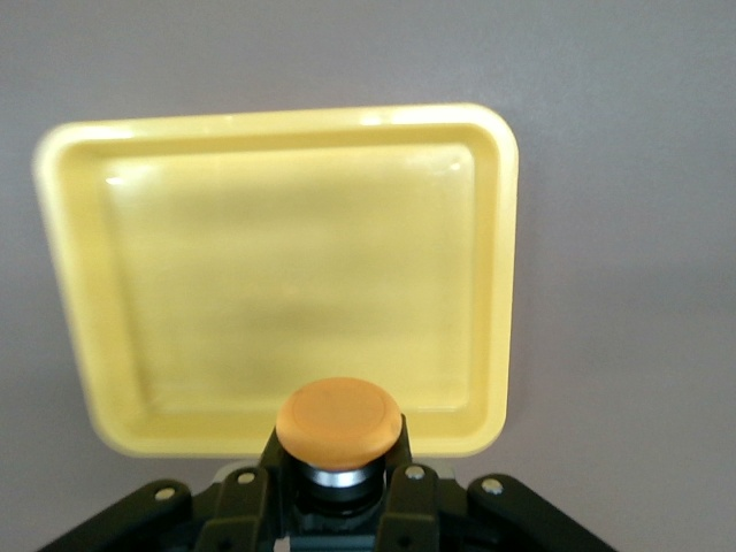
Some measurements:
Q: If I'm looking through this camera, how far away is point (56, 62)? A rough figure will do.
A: Approximately 311 mm.
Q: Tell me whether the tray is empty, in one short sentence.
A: Yes, the tray is empty.
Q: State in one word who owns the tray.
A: Unknown
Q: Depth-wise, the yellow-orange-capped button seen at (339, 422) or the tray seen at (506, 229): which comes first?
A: That would be the yellow-orange-capped button.
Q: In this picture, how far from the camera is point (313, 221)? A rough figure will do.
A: That's 331 mm.
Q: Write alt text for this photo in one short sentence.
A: A yellow rectangular tray on a plain grey surface, with a black gripper holding a round orange-topped object in front.
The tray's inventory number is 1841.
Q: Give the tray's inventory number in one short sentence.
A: The tray's inventory number is 1841.
